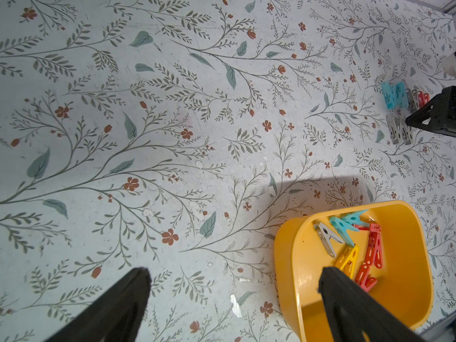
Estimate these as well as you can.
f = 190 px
Which side of the red clothespin at (366,281) is its near side to the gripper, right or left, as the camera sees it?
=> left
Measuring in pixels up from the bottom edge of the photo, is the teal clothespin at (339,224) at a lesser height than the red clothespin at (366,281)?
=> no
